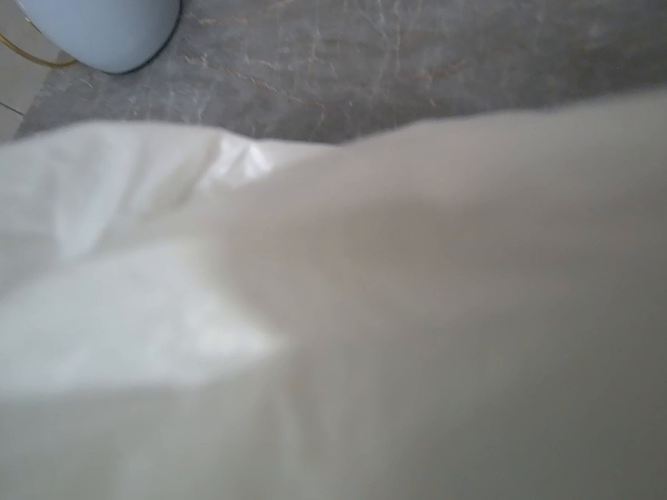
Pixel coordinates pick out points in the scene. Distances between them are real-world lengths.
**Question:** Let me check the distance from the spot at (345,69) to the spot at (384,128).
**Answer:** 1.6 inches

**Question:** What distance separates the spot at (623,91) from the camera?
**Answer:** 4.1 inches

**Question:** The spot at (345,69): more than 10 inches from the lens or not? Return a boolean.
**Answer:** False

